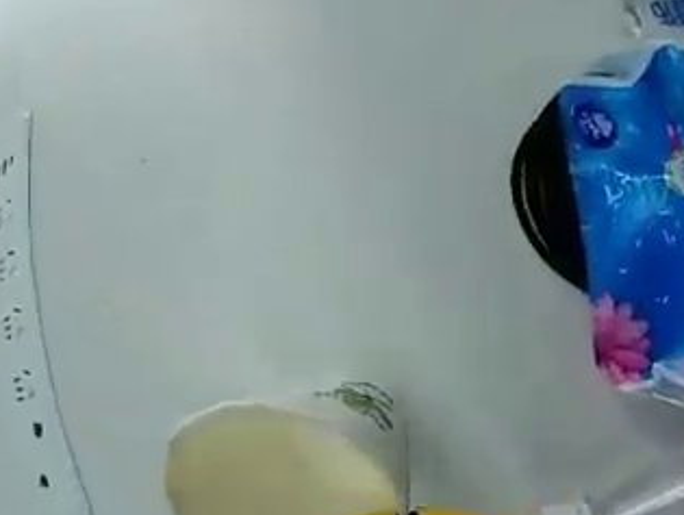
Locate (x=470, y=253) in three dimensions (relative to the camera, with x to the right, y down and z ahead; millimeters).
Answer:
(55, -2, 191)

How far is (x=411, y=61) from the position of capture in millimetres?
218

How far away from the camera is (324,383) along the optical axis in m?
0.19

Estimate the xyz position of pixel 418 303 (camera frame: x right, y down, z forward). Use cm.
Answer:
(3.2, 1.9, 19.2)

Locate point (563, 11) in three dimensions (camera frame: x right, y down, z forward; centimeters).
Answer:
(11.6, -14.2, 20.8)

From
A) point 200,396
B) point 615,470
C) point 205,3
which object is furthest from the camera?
point 205,3

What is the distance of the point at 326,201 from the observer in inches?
8.32

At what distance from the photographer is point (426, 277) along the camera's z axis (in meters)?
0.19

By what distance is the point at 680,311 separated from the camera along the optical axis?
0.14 meters

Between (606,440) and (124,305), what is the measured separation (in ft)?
0.80

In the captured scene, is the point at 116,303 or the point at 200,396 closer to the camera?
the point at 200,396

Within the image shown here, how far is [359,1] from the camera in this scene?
235 mm

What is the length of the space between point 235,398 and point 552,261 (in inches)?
6.08

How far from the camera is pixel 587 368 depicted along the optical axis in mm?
169

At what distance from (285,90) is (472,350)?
161mm

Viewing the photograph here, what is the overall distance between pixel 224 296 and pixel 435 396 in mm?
107

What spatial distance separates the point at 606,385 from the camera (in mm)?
165

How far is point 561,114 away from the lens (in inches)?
6.94

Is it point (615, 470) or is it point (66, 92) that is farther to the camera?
point (66, 92)

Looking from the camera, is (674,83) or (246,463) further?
(674,83)

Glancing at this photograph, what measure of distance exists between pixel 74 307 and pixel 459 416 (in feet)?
0.72

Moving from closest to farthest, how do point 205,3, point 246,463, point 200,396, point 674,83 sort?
point 246,463
point 674,83
point 200,396
point 205,3

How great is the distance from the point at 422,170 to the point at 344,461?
14.0cm
